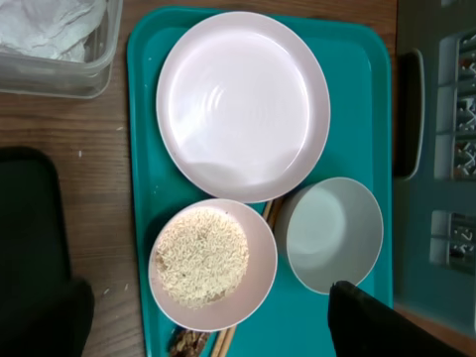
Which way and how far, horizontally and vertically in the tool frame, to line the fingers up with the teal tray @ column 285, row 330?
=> right: 0.084 m / down: 0.244 m
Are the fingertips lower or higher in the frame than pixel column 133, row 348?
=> higher
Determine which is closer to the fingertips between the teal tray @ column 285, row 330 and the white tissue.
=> white tissue
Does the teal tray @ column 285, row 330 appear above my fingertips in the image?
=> no
